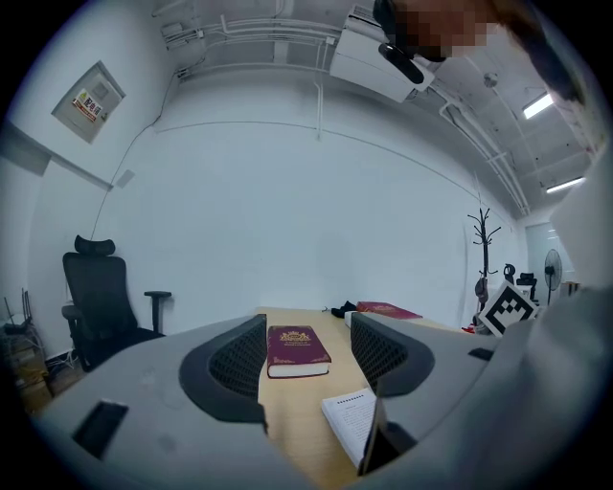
closest between the spot at pixel x=406, y=319 and the spot at pixel x=234, y=231: The spot at pixel x=406, y=319.
farther from viewpoint the spot at pixel x=248, y=154 vs the spot at pixel x=384, y=166: The spot at pixel x=384, y=166.
camera range to the spot at pixel x=256, y=271: 82.2 centimetres.
